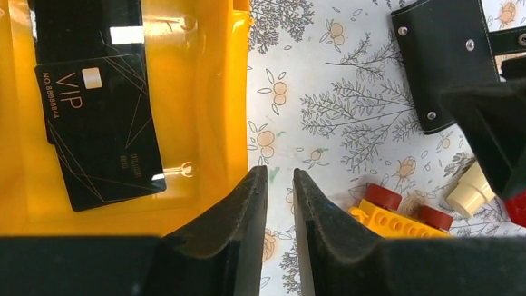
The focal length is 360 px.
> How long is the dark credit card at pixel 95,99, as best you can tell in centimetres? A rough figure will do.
approx. 8 cm
